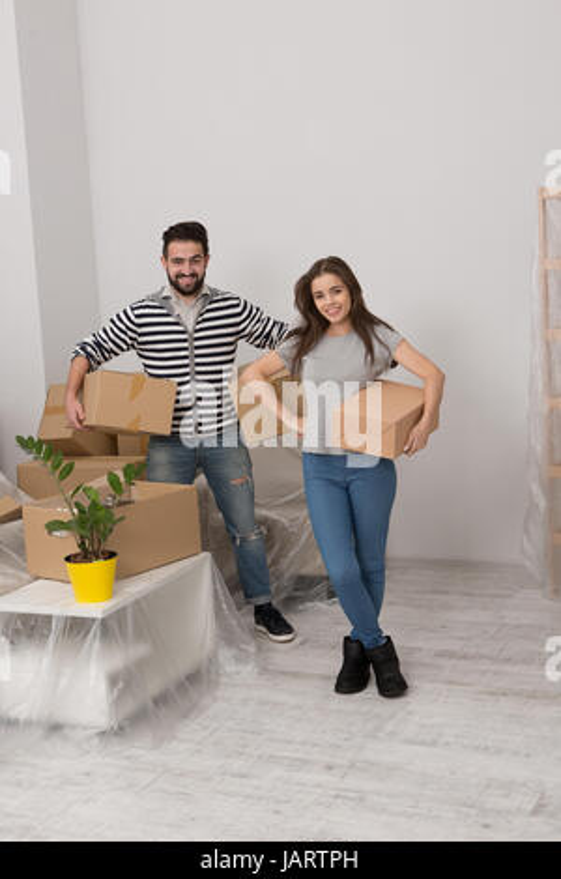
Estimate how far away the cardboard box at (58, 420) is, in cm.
356.4
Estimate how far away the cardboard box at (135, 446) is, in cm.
366.5
